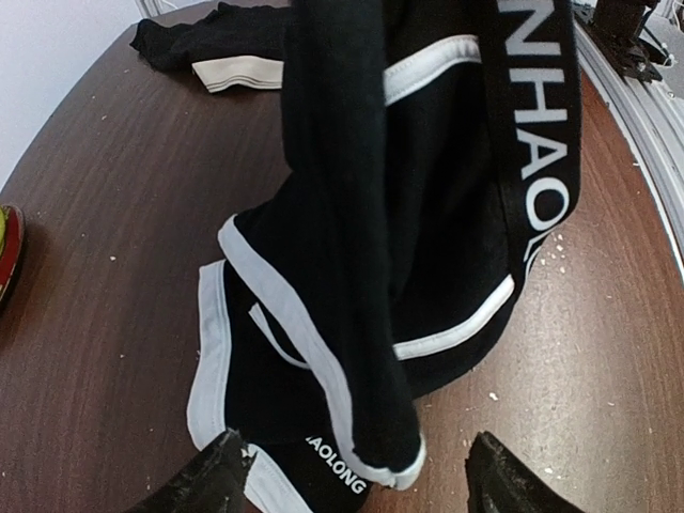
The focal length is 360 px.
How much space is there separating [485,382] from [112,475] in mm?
220

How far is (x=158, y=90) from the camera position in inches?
13.17

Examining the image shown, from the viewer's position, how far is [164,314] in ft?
0.664

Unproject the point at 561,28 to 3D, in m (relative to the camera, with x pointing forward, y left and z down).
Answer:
(0.064, -0.051, -0.058)

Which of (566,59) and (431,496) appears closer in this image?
(566,59)

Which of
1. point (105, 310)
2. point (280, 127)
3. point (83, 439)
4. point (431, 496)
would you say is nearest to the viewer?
point (431, 496)

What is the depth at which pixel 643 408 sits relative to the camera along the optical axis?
5.75 inches

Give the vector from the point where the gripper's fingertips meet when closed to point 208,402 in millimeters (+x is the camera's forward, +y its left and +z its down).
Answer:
(76, 76, 17)

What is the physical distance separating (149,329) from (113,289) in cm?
5.0

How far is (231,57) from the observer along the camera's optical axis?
0.297 meters

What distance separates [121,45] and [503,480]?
0.710m

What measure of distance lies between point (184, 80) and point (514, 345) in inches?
15.88

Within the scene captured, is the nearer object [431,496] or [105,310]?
[431,496]

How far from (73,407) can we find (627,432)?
337 mm

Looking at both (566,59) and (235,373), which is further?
(235,373)

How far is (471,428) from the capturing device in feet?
0.518

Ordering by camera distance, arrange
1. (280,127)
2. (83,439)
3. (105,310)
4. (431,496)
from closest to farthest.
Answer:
(431,496), (83,439), (105,310), (280,127)

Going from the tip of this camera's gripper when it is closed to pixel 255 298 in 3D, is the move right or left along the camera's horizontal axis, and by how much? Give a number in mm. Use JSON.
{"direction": "left", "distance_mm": 54}

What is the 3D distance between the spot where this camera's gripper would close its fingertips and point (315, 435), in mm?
77

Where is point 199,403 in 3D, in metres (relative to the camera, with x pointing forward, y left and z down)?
(0.169, 0.080, 0.072)

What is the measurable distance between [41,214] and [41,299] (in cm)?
11.1

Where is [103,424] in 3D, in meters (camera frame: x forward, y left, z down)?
(0.171, 0.153, 0.097)

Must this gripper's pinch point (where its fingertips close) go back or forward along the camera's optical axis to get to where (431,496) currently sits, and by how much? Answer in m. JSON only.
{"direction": "forward", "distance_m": 0.052}

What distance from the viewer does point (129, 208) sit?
249 millimetres

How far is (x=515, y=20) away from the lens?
66mm

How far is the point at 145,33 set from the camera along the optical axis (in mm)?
369

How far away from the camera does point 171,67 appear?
1.128 ft
